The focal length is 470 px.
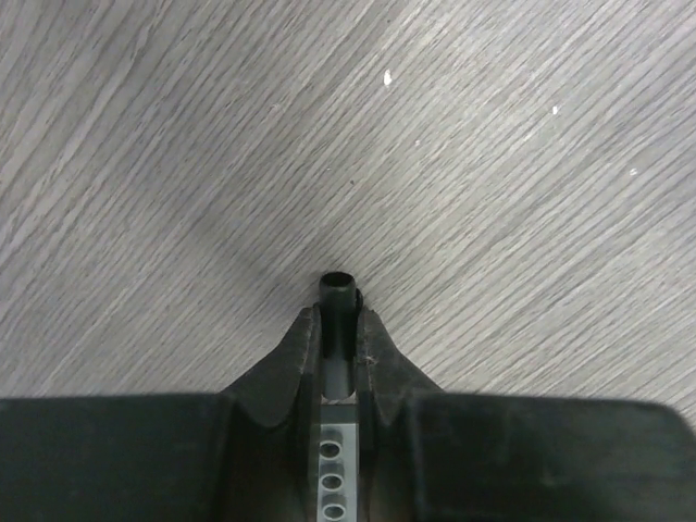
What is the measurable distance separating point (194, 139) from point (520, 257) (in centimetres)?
10.1

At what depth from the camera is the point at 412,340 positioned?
157 mm

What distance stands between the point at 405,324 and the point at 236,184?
0.227ft

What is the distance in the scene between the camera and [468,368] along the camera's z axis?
0.531 feet

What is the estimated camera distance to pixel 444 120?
0.415 feet

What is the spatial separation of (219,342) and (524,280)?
0.332 ft

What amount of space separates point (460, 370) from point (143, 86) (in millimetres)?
131

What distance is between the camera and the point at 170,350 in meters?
0.159

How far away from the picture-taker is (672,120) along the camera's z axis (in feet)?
0.414

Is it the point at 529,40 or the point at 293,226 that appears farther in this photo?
the point at 293,226

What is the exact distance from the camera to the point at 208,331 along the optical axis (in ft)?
0.510

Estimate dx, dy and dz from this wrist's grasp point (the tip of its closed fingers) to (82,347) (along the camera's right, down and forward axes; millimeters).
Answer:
(-87, 11, 9)

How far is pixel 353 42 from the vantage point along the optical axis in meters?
0.118

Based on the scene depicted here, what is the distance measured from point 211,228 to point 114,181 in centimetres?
3.0

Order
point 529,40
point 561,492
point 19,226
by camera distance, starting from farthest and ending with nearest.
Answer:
point 19,226, point 529,40, point 561,492

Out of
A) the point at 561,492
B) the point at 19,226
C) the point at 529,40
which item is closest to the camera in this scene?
the point at 561,492

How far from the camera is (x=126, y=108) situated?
0.125m

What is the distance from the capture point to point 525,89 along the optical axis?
12.3 centimetres

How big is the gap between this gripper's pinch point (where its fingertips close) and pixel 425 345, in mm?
32

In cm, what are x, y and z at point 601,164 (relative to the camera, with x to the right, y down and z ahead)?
(7.1, -2.7, 13.1)

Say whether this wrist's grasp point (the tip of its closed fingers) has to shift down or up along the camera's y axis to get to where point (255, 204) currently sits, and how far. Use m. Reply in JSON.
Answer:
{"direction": "up", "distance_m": 0.035}

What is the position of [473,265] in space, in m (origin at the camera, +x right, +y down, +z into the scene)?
(0.039, 0.002, 0.145)

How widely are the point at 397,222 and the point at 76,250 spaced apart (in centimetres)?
9.8

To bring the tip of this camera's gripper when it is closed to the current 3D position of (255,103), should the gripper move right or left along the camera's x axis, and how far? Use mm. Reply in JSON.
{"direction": "left", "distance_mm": 21}

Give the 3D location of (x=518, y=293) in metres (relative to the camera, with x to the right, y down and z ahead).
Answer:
(0.054, 0.010, 0.149)

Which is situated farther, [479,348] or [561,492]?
[479,348]

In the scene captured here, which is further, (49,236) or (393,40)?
(49,236)
